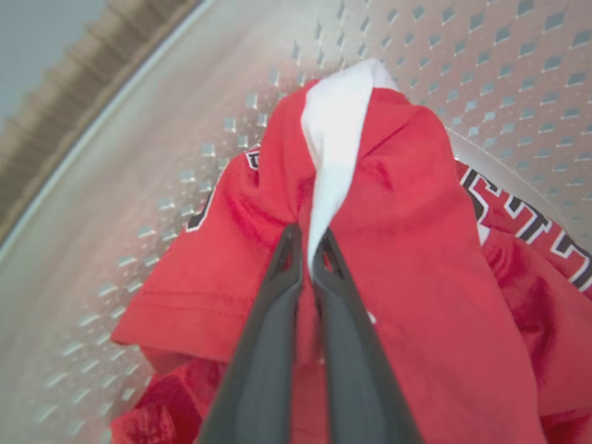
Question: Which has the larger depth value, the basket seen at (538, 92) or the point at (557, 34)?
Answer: basket seen at (538, 92)

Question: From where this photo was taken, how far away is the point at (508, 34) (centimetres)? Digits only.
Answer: 11

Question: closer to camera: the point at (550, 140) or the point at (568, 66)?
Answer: point at (568, 66)

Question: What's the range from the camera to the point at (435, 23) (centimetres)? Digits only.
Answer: 12

